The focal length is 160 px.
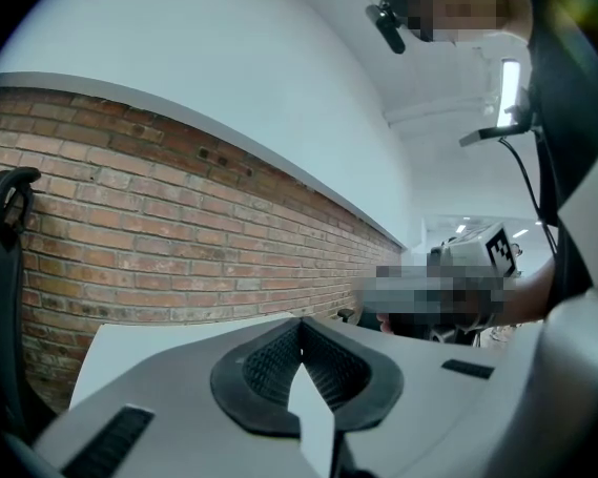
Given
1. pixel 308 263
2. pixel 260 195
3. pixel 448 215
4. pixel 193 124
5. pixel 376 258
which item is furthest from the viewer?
pixel 448 215

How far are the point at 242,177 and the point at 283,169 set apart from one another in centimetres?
17.8

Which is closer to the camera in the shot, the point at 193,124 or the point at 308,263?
the point at 193,124

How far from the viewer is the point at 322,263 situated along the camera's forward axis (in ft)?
3.188

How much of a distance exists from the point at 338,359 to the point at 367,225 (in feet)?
4.923

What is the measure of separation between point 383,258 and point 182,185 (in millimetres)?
2073

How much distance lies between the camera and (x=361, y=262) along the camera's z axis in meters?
1.386

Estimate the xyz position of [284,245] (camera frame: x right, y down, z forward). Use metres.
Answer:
(-0.071, 0.030, 0.759)

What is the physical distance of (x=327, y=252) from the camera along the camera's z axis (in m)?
1.005

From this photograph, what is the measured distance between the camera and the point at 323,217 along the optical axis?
0.953 meters

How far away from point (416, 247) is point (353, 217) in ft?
7.046

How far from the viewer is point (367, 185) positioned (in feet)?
3.555

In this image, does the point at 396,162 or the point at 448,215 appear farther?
the point at 448,215

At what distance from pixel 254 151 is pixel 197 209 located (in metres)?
0.292

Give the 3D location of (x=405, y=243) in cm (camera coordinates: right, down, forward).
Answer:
(170.1, 5.6, 225.7)

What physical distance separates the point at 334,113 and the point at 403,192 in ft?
5.691

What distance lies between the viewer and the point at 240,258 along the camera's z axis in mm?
606

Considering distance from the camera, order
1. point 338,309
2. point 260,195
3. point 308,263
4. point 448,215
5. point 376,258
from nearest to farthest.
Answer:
point 260,195
point 308,263
point 338,309
point 376,258
point 448,215

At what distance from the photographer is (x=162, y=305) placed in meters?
0.404

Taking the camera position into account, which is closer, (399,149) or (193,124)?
(193,124)

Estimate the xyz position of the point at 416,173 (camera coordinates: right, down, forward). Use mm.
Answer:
(2270, -1291, 2543)

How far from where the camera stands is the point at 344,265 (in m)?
1.168

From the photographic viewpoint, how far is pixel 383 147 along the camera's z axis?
134.1cm
